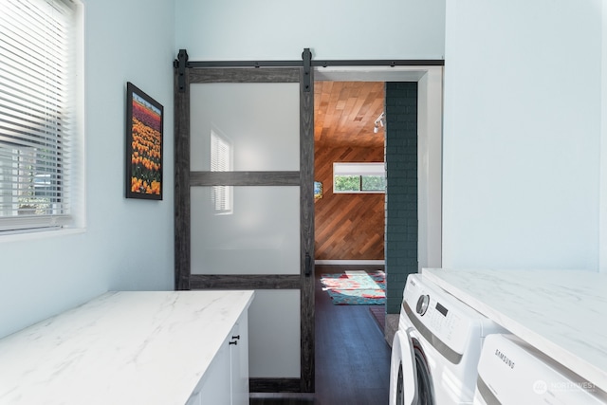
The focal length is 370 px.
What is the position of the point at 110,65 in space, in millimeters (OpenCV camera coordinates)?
(-894, -633, 1694)

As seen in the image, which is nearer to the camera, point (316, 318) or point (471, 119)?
point (471, 119)

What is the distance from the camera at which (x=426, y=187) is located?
2.57 meters

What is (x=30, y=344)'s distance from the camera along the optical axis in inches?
41.7

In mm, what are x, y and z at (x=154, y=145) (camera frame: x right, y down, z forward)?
(-882, -336, 2160)

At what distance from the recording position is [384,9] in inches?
100

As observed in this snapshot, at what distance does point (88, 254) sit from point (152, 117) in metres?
0.94

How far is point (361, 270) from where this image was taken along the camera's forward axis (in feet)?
23.8

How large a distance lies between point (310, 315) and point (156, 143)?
4.99 ft

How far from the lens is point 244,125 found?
2582 mm

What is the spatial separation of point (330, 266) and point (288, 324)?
5183 millimetres

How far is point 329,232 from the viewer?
26.2ft

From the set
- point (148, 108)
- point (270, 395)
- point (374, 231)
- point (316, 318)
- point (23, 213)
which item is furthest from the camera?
point (374, 231)

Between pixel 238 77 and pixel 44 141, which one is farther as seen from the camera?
pixel 238 77

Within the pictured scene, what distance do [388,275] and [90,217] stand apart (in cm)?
295

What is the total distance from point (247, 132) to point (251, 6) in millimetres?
878

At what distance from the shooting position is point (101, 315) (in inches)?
52.5

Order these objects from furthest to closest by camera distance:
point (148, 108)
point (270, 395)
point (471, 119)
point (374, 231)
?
point (374, 231) > point (270, 395) > point (148, 108) > point (471, 119)

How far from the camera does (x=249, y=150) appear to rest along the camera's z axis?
8.45ft

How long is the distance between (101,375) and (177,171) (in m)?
1.82

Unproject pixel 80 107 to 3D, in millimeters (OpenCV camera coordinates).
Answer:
(-902, -383, 1478)

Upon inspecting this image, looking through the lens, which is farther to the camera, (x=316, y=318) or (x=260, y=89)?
(x=316, y=318)

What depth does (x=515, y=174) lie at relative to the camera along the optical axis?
5.23 ft
